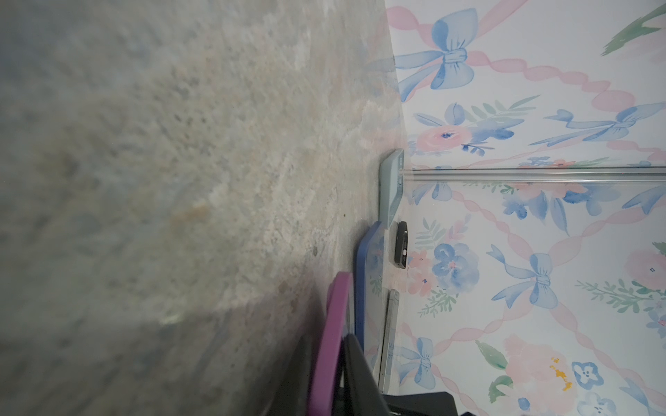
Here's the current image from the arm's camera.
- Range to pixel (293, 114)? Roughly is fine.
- Around 9 centimeters
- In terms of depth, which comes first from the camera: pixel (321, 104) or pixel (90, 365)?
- Pixel (90, 365)
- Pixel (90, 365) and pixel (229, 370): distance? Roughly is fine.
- Around 4 centimeters
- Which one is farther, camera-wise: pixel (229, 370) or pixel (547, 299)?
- Pixel (547, 299)
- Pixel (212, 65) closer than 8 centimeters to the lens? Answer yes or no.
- Yes
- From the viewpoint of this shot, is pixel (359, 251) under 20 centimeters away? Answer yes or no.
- Yes
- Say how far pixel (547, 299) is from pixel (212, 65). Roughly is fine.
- Around 92 centimeters
